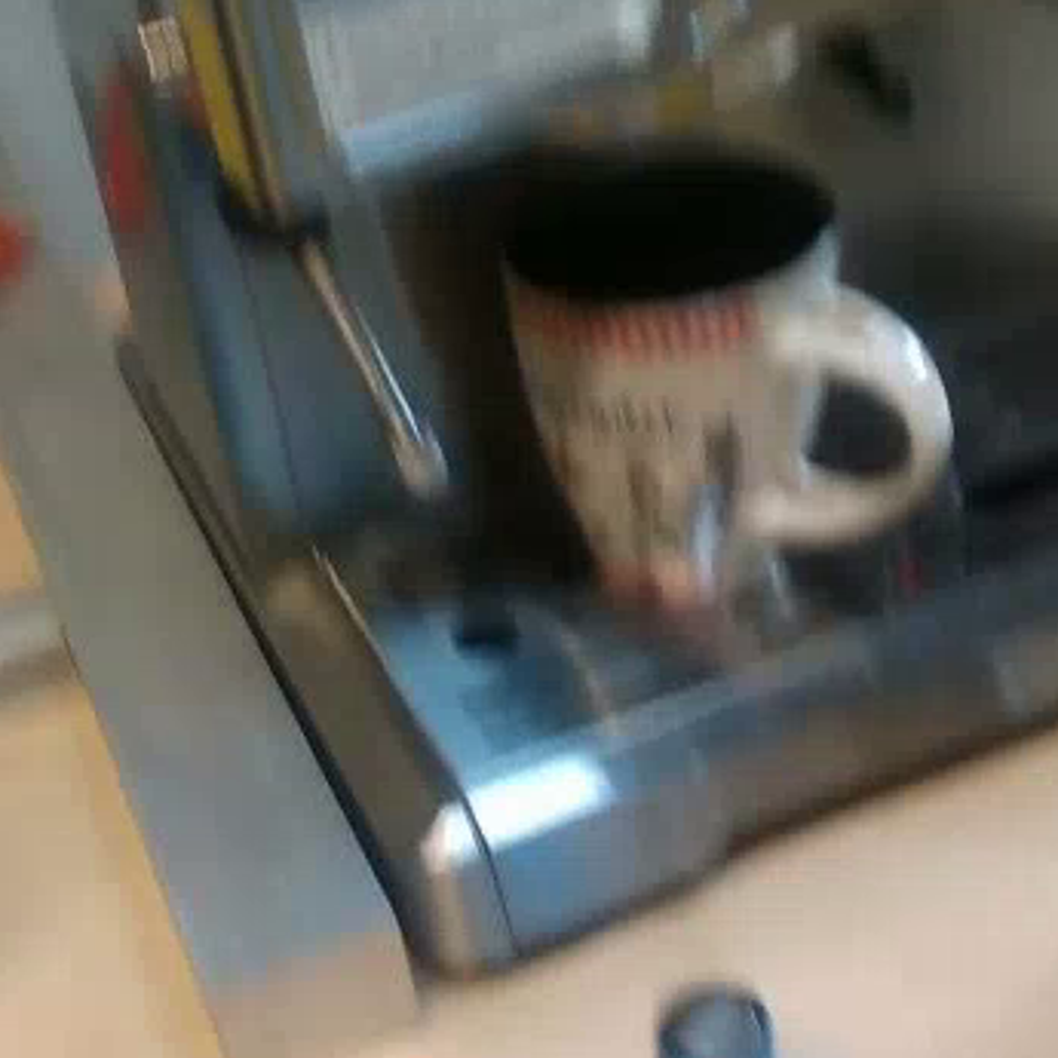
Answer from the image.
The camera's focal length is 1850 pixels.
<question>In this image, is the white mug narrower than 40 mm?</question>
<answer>No</answer>
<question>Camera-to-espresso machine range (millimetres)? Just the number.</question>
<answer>475</answer>
